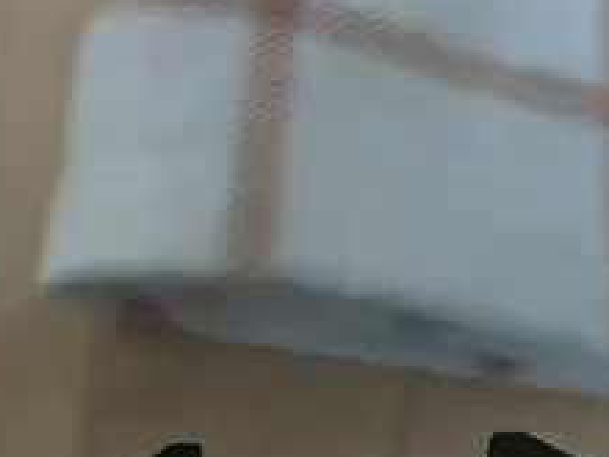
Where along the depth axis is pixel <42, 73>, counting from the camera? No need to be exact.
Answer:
15 centimeters.
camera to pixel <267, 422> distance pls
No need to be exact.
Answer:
14 centimeters.
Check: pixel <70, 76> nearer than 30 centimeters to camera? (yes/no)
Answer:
Yes.
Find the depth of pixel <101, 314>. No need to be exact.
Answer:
14 centimeters.
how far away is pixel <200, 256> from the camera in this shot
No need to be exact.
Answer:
13 centimeters.
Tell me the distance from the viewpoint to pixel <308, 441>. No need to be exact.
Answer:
14 centimeters.
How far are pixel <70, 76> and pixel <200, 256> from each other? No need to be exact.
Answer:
4 centimeters.
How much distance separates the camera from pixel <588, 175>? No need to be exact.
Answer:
14 centimeters.
